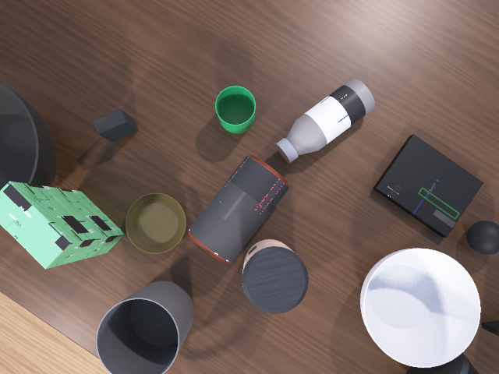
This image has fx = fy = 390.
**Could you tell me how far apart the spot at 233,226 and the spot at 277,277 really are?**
9 cm

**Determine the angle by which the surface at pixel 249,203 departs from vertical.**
79 degrees

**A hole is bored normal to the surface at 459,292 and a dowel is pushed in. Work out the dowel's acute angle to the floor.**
21 degrees

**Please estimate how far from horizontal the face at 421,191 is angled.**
0 degrees

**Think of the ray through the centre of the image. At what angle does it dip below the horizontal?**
86 degrees

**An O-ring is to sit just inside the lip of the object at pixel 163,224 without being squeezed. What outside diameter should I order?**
7 cm

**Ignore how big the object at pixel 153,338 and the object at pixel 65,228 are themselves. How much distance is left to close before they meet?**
6 cm

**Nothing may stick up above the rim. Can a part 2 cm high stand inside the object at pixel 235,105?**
yes

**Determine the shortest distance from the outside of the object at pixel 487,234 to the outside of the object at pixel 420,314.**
4 cm

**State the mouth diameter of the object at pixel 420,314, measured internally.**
13 cm

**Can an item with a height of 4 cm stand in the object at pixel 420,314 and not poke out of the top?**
yes

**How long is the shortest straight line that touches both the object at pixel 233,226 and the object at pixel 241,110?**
4 cm

